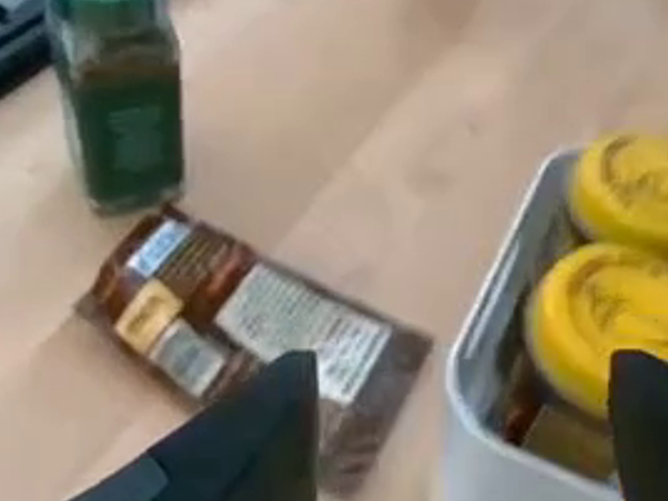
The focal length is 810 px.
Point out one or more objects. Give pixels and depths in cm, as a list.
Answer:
- packet [250,330]: 31.9 cm

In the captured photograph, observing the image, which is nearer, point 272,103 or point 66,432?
point 66,432

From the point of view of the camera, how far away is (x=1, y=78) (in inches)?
15.58

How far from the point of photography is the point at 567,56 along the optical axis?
1.566ft

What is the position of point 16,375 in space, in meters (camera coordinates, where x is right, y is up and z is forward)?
(-0.115, -0.045, 0.300)

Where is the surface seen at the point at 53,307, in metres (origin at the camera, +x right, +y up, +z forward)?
(-0.108, -0.022, 0.321)

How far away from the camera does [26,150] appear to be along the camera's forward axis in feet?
1.230

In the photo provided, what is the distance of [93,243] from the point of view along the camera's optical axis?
344 mm

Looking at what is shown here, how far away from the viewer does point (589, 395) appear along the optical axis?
0.196 meters

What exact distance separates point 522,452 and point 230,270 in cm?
14.2

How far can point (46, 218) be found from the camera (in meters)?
0.351

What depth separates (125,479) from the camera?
7.1 centimetres

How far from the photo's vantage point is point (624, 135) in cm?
25.2

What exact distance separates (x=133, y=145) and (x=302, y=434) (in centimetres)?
25.8

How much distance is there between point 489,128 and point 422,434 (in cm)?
18.9

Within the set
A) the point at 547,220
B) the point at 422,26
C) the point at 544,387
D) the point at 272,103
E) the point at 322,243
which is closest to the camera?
the point at 544,387

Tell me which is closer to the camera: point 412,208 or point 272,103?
point 412,208

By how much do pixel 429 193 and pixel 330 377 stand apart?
0.117 metres
